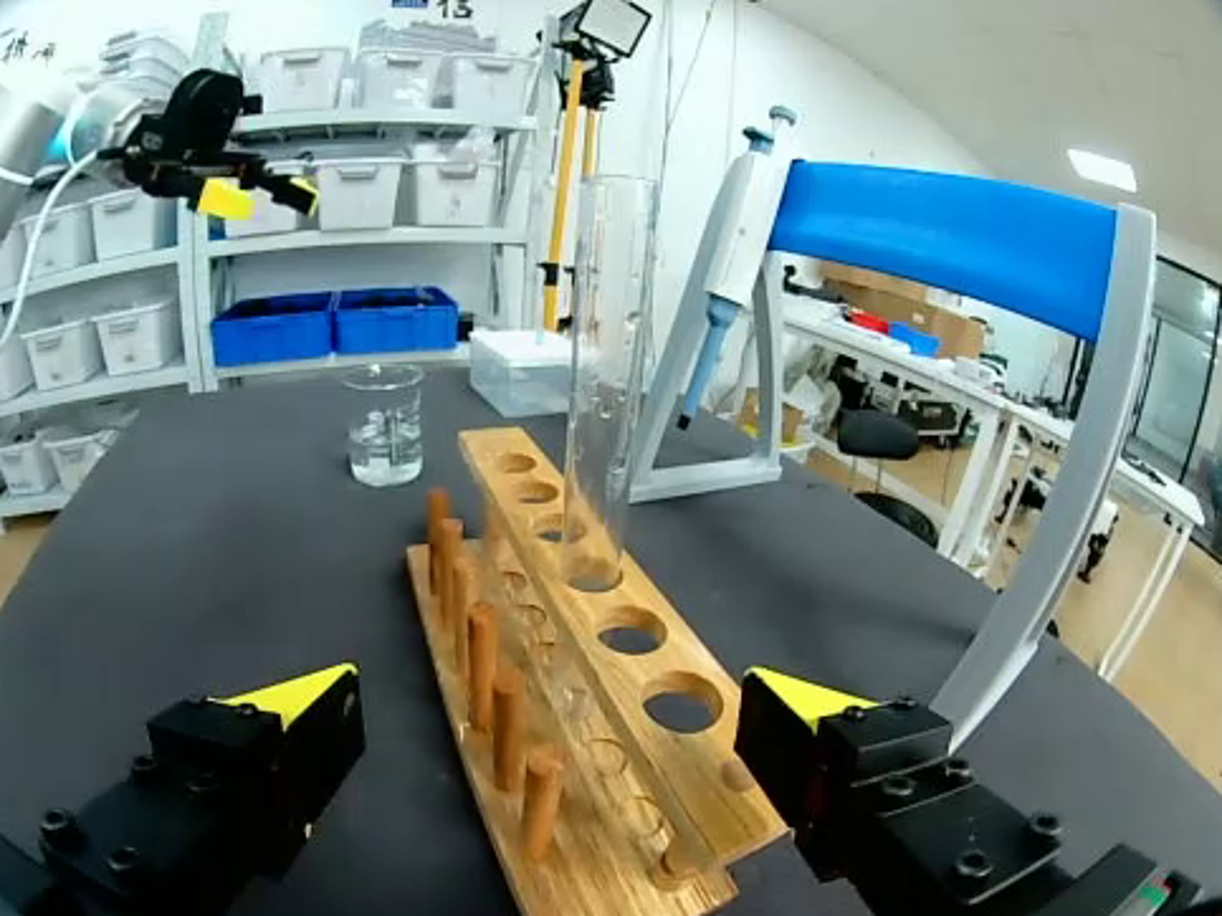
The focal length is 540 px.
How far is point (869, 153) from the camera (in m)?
2.668
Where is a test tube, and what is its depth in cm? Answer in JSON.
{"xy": [613, 274], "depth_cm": 13.3}
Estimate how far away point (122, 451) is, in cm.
42.0
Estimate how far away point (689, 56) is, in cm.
201.8
